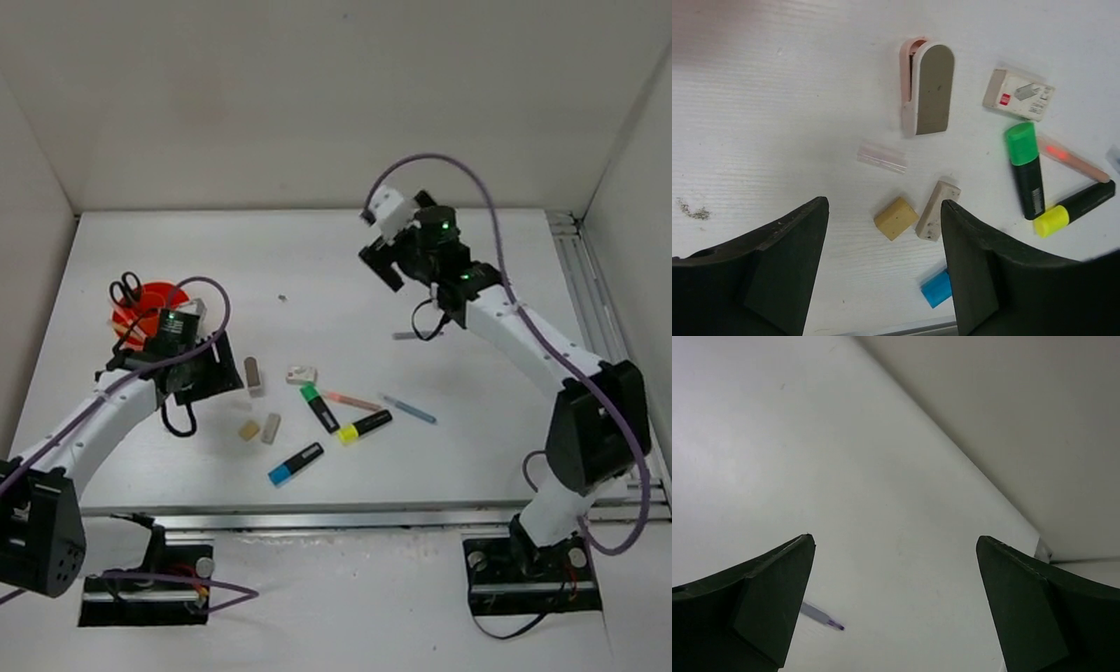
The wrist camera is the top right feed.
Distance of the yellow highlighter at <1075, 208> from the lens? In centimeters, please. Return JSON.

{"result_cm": 29}

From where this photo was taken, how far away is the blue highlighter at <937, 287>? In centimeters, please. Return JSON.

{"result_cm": 27}

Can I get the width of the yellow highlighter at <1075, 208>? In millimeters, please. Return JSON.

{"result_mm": 23}

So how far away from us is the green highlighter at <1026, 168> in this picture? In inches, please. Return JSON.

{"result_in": 10}

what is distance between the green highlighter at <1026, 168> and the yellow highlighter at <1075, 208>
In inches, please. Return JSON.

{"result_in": 4}

